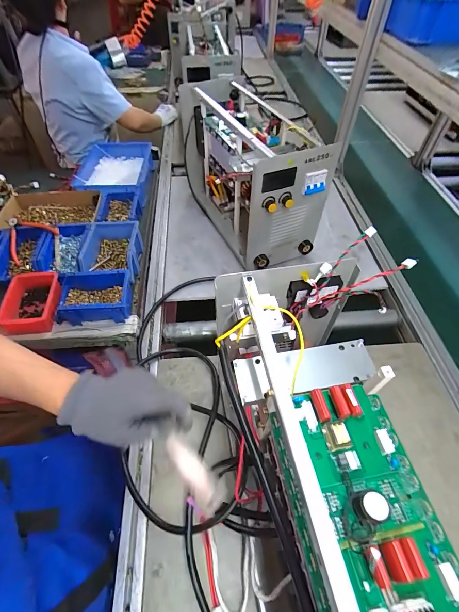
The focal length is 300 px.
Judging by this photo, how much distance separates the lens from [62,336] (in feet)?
2.192

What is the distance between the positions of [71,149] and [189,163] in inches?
25.18

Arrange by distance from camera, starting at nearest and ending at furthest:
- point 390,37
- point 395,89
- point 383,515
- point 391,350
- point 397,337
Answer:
point 383,515 → point 391,350 → point 397,337 → point 390,37 → point 395,89

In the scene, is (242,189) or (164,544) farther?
(242,189)

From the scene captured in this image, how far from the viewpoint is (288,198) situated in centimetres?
65.8

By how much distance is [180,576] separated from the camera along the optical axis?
0.450 metres

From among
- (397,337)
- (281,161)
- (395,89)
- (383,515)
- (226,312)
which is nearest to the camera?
(383,515)

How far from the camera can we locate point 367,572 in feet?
0.850

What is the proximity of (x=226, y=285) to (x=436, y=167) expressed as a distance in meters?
1.243

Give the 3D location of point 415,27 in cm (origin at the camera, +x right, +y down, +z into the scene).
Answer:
(46.0, -68.9, 75.2)

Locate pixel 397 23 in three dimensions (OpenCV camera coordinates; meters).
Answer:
(0.439, -0.735, 0.793)

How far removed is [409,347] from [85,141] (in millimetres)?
1349

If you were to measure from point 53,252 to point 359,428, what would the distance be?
786mm

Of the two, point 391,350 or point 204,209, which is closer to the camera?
point 391,350

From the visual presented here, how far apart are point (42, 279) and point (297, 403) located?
0.658m

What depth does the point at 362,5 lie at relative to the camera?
2.887 feet

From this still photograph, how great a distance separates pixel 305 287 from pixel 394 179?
42.04 inches

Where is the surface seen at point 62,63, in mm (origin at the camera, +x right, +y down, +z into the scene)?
(-595, -865, 1085)

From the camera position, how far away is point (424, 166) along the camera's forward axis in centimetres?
113.0

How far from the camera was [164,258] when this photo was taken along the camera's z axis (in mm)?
886

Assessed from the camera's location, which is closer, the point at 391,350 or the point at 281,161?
the point at 281,161

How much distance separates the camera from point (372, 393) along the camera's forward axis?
1.158 feet

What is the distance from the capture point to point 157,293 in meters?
0.813
